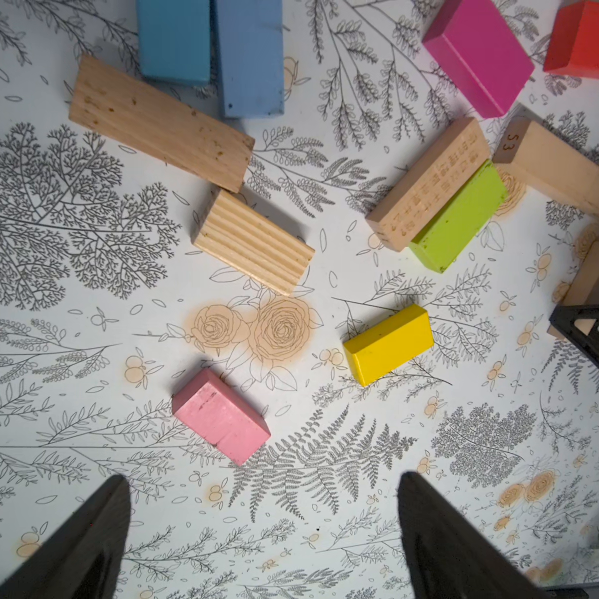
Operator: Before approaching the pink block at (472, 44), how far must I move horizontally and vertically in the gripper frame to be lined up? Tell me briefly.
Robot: Move 107 mm to the right and 118 mm up.
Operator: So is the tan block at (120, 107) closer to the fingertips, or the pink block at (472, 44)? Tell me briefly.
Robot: the tan block
